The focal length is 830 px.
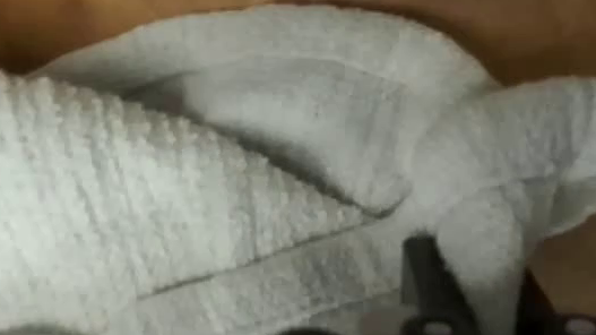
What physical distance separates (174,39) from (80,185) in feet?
0.137

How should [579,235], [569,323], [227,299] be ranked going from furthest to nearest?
1. [579,235]
2. [227,299]
3. [569,323]

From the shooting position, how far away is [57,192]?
18.6 cm

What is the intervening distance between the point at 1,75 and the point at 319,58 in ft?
0.235

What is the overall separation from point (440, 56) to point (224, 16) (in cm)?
5.2

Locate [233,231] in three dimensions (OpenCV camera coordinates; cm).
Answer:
(-1.4, 1.4, 18.4)

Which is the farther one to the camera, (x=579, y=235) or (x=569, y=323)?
(x=579, y=235)

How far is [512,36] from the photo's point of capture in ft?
0.620

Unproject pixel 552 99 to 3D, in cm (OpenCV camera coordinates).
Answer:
(4.9, -1.3, 16.0)

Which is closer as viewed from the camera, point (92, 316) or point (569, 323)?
point (569, 323)

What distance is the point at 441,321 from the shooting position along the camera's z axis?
0.128m

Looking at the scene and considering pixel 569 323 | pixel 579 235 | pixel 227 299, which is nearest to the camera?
pixel 569 323

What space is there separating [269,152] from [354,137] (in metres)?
0.020

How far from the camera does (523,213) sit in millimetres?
155

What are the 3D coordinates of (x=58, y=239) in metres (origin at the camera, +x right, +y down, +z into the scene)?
(-0.054, 0.016, 0.189)

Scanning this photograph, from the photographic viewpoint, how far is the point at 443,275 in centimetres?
14.9

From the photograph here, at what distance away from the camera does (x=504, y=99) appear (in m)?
0.162

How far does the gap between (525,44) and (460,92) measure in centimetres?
2.1

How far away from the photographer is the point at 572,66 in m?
0.188

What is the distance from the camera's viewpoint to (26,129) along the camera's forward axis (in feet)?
0.598

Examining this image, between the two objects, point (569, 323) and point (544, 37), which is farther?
point (544, 37)

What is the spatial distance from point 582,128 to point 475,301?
4.1 centimetres

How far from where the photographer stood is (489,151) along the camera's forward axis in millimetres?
157
